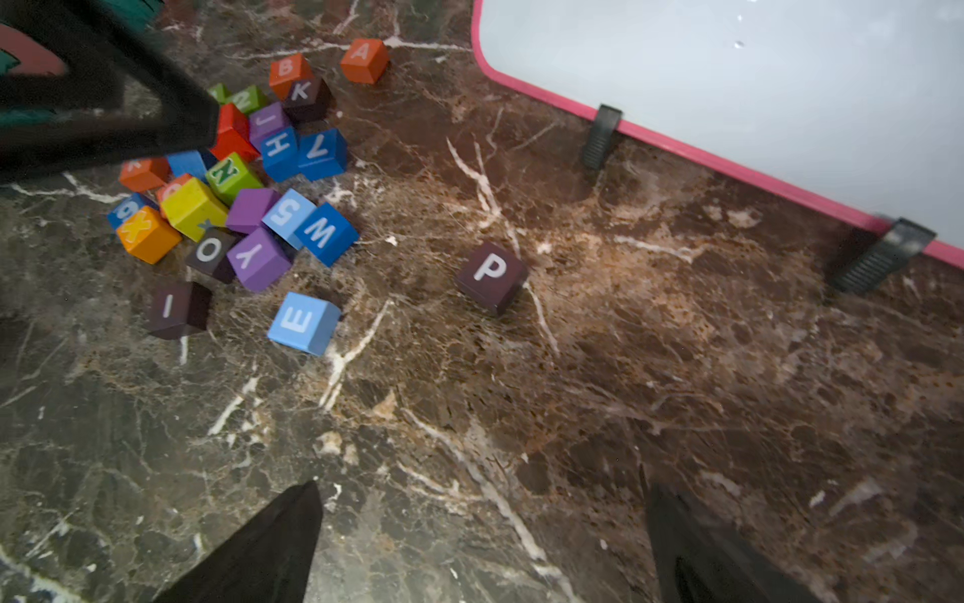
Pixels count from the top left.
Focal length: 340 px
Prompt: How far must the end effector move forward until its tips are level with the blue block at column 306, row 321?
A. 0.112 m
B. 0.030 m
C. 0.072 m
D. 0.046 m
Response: A

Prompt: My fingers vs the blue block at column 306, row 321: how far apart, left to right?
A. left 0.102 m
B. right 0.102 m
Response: A

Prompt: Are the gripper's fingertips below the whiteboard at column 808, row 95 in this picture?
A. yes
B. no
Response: A

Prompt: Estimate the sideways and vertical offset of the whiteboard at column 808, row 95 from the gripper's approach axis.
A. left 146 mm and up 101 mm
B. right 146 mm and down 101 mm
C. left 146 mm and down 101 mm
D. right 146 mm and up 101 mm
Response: D

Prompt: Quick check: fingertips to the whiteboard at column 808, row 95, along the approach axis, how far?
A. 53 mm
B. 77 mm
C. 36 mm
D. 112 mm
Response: D

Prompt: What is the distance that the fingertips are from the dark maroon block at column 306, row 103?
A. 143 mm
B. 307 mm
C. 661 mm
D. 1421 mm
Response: B

